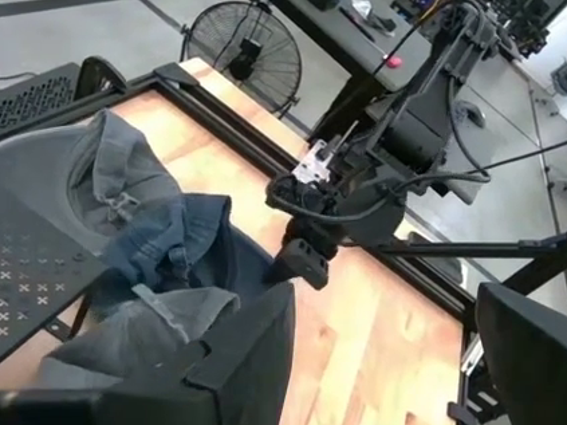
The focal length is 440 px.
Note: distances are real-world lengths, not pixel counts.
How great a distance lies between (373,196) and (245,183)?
0.38m

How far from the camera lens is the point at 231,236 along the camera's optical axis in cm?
57.0

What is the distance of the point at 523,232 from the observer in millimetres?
3366

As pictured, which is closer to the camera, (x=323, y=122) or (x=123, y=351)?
(x=123, y=351)

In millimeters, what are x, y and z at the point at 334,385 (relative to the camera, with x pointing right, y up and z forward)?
(70, -234, 579)

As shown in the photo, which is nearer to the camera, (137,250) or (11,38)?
(137,250)

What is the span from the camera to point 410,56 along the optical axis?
1.22 meters

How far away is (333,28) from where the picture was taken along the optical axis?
1.08 meters

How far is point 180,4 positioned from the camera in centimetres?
294.1

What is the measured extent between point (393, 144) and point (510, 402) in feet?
1.32

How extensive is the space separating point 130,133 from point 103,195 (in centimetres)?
9.1

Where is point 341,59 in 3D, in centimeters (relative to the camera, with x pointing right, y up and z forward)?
(14.5, 37.8, 106.9)

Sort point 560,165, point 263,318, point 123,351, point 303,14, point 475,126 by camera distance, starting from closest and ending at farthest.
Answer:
1. point 263,318
2. point 123,351
3. point 303,14
4. point 475,126
5. point 560,165

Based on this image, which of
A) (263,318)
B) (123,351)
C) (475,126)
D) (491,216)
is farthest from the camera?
(491,216)

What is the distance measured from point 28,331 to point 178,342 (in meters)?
0.15

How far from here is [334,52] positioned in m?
1.07

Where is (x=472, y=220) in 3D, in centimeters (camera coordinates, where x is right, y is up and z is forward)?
(139.7, -5.8, 305.0)

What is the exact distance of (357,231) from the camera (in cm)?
42.7

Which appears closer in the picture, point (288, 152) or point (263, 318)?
point (263, 318)

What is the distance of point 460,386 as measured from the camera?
69.0 cm

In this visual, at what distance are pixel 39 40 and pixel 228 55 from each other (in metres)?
0.81

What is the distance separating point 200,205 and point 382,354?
35.5cm

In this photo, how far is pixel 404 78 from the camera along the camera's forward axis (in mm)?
1092
